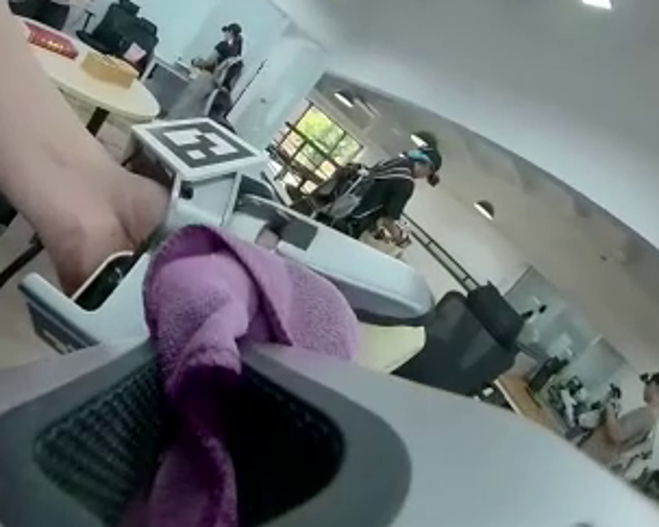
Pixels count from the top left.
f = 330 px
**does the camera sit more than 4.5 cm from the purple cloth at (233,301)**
yes

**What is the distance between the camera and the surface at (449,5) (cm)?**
Close to 362.9 cm.

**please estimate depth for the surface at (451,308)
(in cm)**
Close to 201.3 cm.

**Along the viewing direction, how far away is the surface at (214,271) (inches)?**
Maybe 4.1 in.

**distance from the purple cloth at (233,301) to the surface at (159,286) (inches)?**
Best guess: 1.0 in.

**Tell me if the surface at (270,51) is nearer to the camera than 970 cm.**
yes

